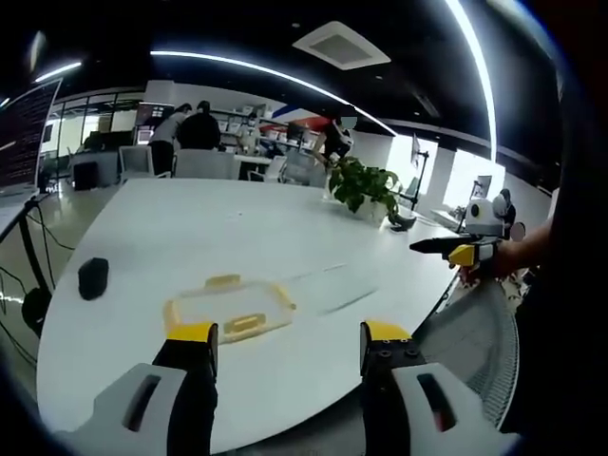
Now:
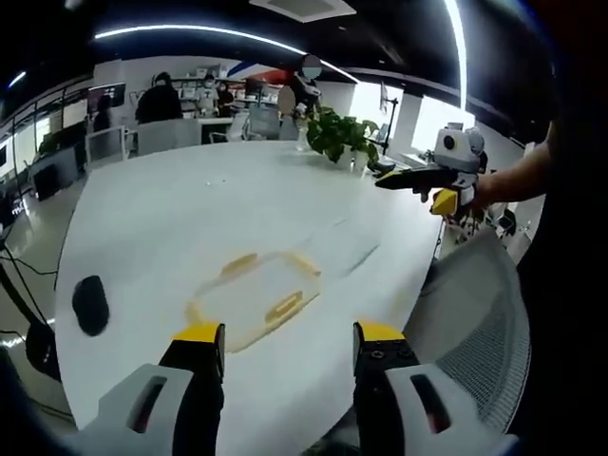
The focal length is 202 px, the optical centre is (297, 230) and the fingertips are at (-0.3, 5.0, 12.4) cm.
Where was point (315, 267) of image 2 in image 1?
[291, 300]
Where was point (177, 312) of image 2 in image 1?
[157, 305]
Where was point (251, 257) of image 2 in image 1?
[233, 278]
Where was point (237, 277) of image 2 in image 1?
[217, 293]
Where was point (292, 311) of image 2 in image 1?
[253, 331]
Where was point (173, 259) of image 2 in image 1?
[171, 266]
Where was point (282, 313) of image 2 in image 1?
[241, 329]
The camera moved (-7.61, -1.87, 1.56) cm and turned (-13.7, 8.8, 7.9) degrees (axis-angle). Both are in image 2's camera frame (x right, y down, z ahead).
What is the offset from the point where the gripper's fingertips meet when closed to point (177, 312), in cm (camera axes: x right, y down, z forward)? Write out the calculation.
Match in image 1: (157, 305)
Lens distortion: too large to triangulate
Depth by eye ≈ 21.0 cm
Right of the camera ≈ -15.5 cm
Down from the camera ≈ 10.5 cm
Offset = (right, down, depth) − fingertips = (-15.5, 10.5, 21.0) − (-0.3, 5.0, 12.4) = (-15.2, 5.5, 8.6) cm
Between the fingers? no
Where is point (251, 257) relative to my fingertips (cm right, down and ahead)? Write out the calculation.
Match in image 1: (233, 278)
Lens distortion: small
Without the rotation = (233, 278) rotated by (13.7, -8.8, -7.9) degrees = (204, 241)
Parallax in x = 204 − 251 = -47 px
Pixels from centre = 204 − 297 = -93 px
Depth = (focal length × move right − pixels from centre × move ahead) / parallax = (202 × (-7.61) − (-93) × 1.56) / (-47) = (-1537.22 − (-145.08)) / (-47) = -1392.14 / (-47) = 29.6 cm
Right of the camera ≈ -7.0 cm
Down from the camera ≈ 4.2 cm
Offset = (right, down, depth) − fingertips = (-7.0, 4.2, 29.6) − (-0.3, 5.0, 12.4) = (-6.7, -0.8, 17.2) cm
Between the fingers? no
